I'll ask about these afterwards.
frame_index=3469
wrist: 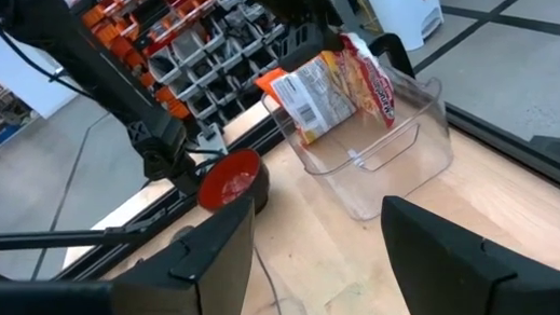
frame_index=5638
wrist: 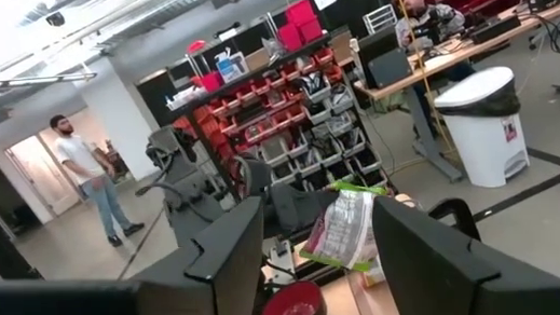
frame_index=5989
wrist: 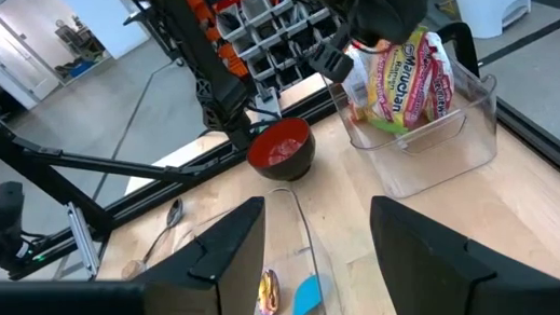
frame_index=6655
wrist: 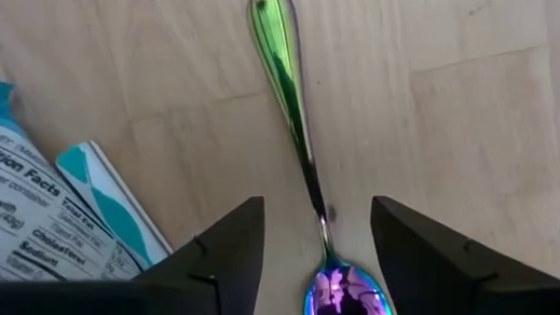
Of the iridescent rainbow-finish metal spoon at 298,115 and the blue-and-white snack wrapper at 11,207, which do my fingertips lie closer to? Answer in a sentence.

The iridescent rainbow-finish metal spoon is nearer.

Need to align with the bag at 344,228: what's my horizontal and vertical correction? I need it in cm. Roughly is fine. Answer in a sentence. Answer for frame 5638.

Shift it 7 cm to the right and 21 cm down.

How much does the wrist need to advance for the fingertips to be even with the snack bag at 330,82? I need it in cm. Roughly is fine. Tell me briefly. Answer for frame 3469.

About 42 cm.

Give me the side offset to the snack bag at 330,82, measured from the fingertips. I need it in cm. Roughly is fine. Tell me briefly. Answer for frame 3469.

Just about 6 cm to the right.

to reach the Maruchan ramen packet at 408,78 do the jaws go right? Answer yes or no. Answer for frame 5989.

Yes.

